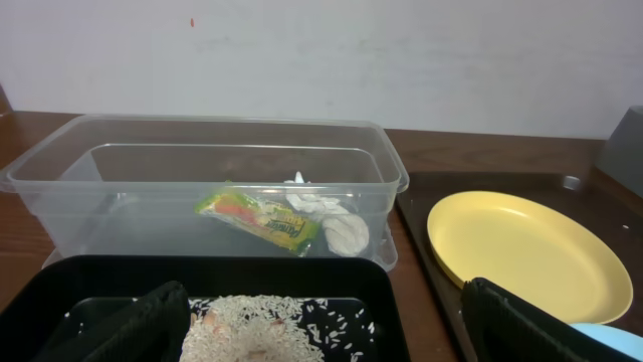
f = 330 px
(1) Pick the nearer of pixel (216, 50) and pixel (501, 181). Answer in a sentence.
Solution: Pixel (501, 181) is nearer the lens.
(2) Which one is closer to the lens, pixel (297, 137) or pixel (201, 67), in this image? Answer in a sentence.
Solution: Pixel (297, 137) is closest.
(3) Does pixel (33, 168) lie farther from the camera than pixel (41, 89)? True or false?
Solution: false
